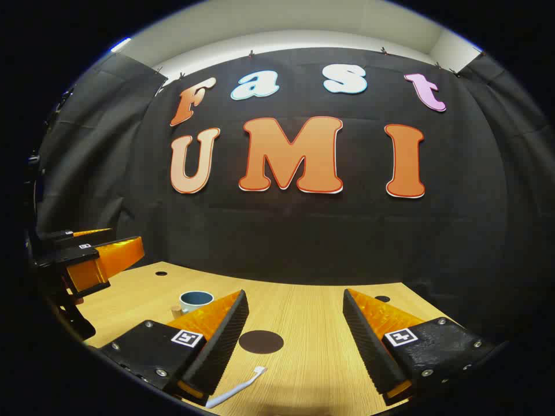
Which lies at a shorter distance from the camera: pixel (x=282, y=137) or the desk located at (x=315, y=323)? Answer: The desk located at (x=315, y=323).
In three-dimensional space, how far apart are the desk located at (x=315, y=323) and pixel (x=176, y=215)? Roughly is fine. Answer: 71 centimetres.
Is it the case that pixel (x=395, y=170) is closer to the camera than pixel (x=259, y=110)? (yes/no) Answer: Yes.
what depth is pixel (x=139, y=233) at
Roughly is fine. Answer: 78 centimetres.
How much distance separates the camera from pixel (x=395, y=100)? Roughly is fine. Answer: 47 centimetres.
